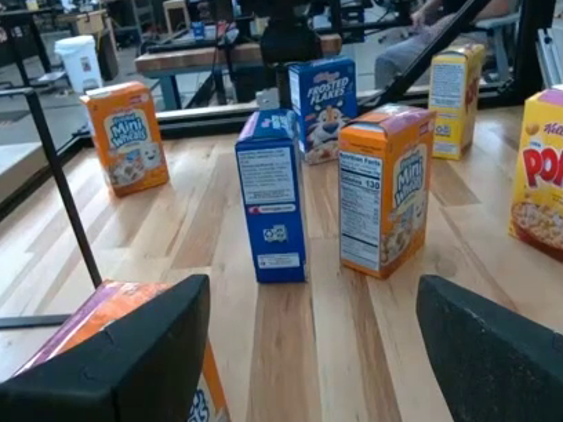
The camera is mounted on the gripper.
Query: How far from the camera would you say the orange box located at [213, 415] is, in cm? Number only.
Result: 19.2
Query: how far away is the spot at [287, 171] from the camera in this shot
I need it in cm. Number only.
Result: 32.0
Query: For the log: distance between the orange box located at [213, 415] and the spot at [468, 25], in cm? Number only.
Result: 71.8
